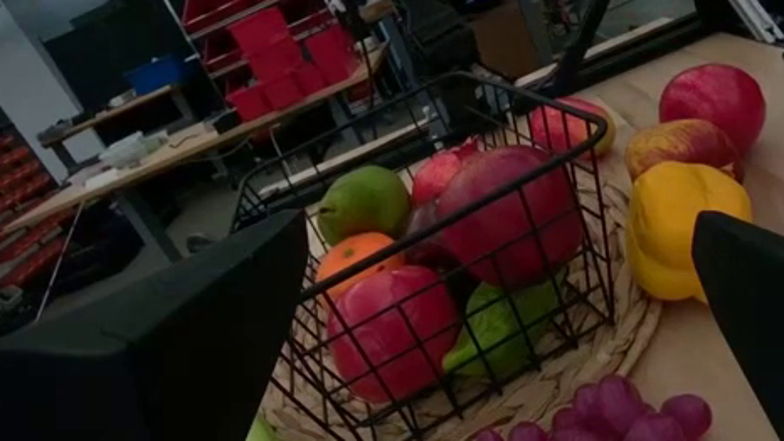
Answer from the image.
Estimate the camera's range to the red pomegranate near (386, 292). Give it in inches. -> 12.1
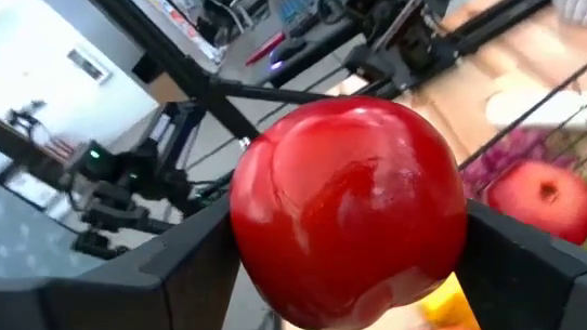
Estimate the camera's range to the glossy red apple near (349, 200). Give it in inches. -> 2.9
